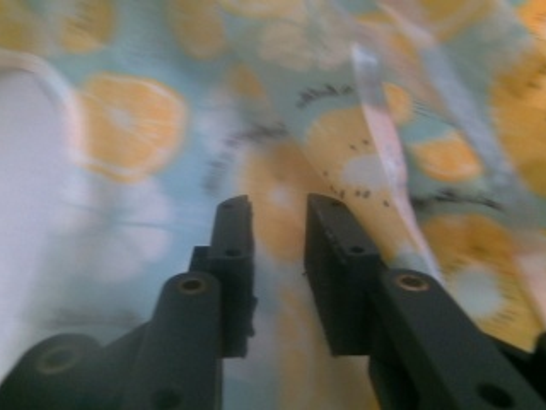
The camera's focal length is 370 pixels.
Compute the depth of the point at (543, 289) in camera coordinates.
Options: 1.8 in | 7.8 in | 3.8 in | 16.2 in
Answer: 3.8 in
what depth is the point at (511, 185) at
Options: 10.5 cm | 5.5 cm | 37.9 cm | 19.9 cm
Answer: 10.5 cm
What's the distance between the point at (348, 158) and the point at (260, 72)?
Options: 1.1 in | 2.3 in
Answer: 2.3 in
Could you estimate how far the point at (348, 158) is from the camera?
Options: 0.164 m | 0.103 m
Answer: 0.103 m
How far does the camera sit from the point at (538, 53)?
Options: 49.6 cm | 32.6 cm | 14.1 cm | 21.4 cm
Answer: 14.1 cm
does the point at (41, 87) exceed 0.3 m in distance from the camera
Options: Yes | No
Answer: No
